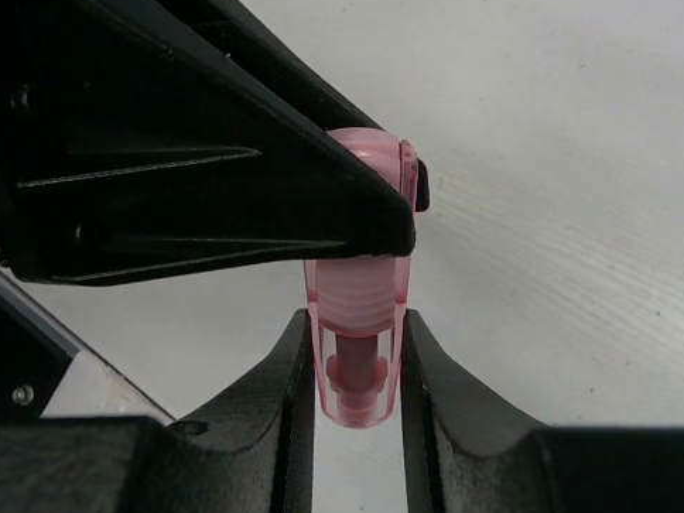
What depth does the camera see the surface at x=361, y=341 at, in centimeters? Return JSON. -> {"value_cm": 13.6}
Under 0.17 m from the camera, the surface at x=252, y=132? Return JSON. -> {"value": true}
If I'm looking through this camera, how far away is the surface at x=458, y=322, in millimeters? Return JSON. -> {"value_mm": 309}
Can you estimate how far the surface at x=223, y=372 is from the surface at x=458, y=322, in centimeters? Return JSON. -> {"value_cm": 15.0}
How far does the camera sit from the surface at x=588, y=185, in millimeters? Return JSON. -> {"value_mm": 298}
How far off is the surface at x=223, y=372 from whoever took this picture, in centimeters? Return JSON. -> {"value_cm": 35.2}
